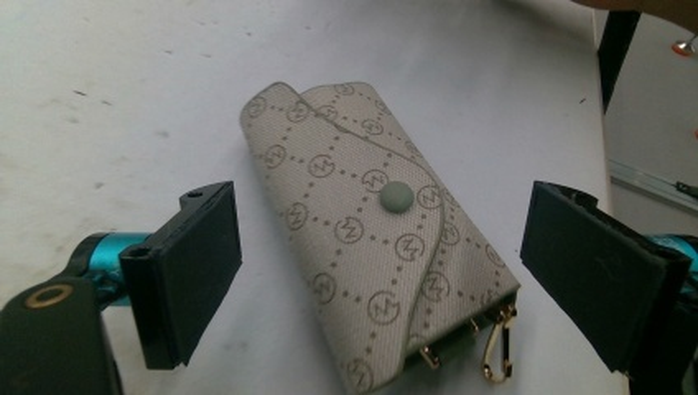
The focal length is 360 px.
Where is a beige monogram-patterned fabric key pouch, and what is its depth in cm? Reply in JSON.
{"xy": [409, 275], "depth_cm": 9.7}
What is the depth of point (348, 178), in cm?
11.3
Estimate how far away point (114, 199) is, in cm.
13.2
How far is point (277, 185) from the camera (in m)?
0.121
